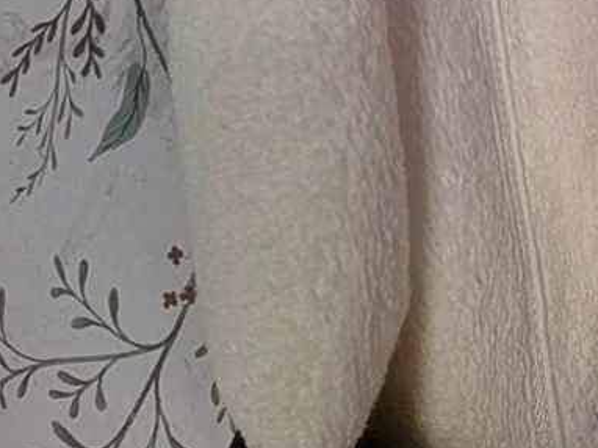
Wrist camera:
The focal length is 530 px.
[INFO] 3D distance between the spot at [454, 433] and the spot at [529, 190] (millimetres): 47
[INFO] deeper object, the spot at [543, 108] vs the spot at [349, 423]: spot at [543, 108]
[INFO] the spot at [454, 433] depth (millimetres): 88
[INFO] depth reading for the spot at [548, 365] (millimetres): 91
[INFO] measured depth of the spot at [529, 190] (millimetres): 94
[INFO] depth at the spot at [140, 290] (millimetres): 123
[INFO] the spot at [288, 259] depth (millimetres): 75
